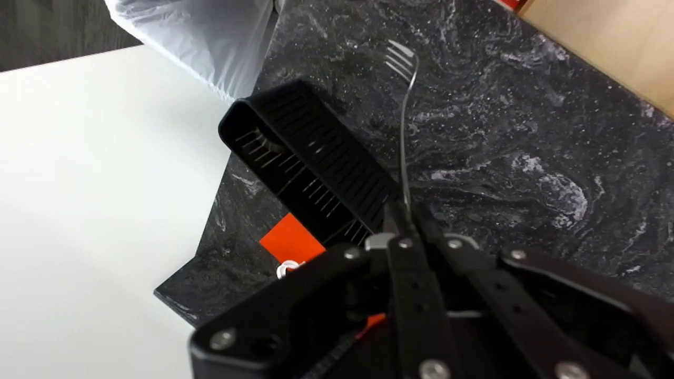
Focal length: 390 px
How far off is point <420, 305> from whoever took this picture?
90 millimeters.
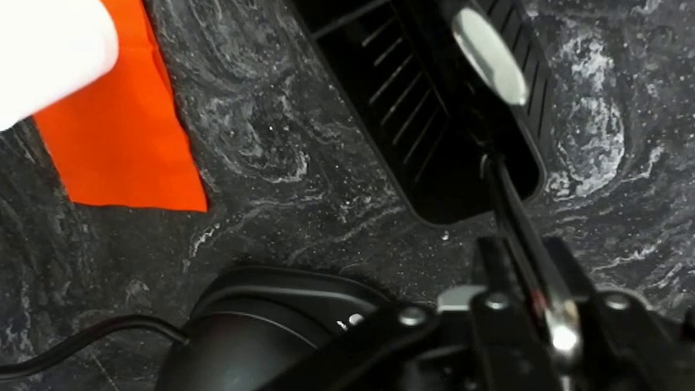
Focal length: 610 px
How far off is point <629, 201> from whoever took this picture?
331 millimeters.
